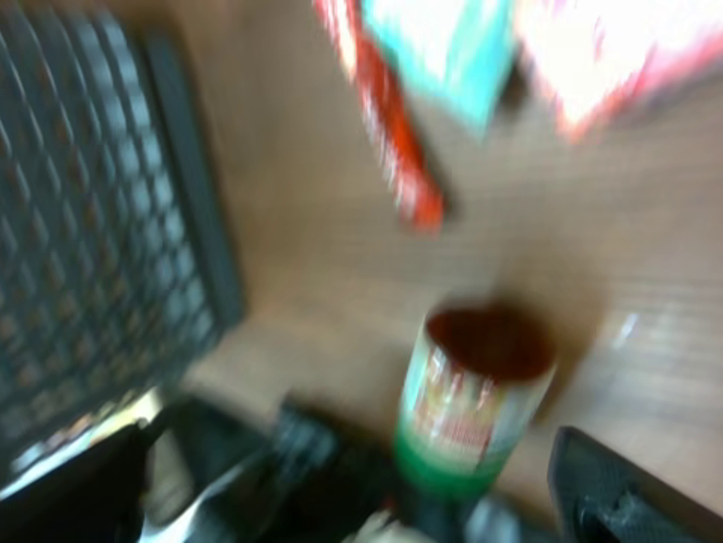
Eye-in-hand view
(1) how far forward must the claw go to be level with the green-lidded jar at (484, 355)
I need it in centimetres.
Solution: 12.1
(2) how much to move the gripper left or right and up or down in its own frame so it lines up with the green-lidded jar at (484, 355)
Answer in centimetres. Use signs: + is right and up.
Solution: (+6.2, -6.1)
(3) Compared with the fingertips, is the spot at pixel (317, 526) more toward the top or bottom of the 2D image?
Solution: bottom
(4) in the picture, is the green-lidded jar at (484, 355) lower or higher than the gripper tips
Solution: higher
